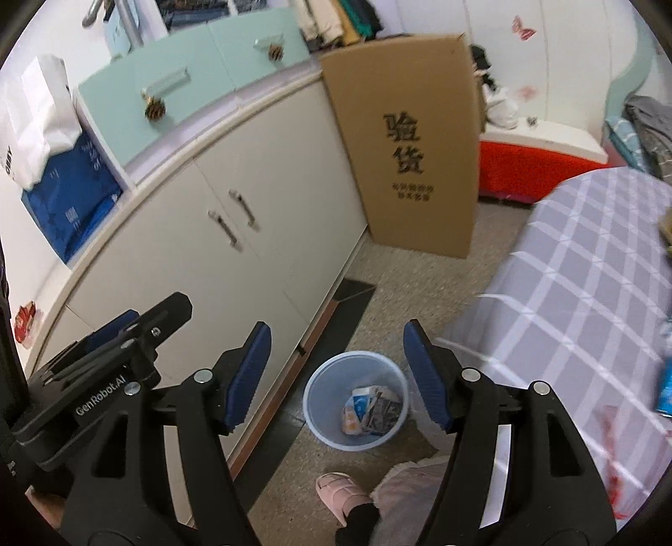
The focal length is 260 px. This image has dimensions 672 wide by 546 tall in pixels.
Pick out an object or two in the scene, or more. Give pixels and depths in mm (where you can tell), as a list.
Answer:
- pink slipper [341, 489]
- blue packet [666, 387]
- wrappers [371, 409]: 655 mm
- grey checked cloth [589, 273]

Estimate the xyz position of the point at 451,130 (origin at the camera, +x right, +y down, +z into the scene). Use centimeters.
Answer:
(32.5, -36.4, 62.4)

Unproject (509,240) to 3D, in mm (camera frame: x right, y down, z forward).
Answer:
(753, -79, 954)

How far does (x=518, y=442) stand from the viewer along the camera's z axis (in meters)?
0.049

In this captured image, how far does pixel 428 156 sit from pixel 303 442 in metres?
0.993

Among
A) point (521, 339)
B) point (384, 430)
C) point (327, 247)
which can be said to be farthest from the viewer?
point (327, 247)

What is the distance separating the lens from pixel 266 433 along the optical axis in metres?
0.725

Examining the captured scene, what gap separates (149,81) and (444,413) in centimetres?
67.7

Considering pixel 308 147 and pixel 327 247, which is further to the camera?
pixel 327 247

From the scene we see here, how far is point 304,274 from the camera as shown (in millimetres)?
822

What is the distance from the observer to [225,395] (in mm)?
68

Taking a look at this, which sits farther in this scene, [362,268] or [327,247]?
[362,268]

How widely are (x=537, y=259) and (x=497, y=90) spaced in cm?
114.0

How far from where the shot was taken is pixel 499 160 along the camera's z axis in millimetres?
908

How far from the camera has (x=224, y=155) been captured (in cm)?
49.1

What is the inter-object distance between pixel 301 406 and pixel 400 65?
1078 mm

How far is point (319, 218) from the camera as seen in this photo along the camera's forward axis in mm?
831

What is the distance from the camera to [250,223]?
1.943 feet
